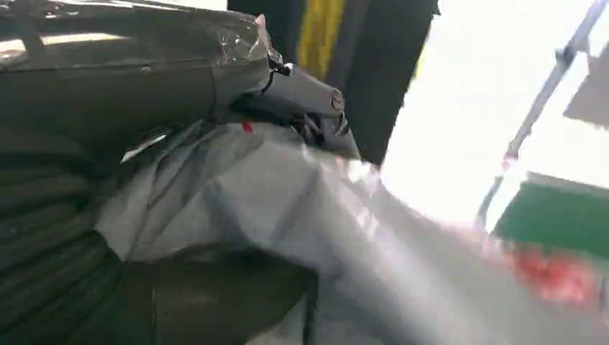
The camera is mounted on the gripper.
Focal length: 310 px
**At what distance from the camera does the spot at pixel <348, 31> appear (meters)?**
It's about 0.222 m away.

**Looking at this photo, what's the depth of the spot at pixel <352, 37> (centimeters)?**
22.3 cm, roughly.

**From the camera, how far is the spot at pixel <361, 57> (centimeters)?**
Maybe 23.0 cm.

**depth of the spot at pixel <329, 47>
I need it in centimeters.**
Roughly 22.8 cm from the viewpoint.

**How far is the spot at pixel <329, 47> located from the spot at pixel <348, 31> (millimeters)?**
It comes to 17 mm.

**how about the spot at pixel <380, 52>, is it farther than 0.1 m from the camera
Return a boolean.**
True

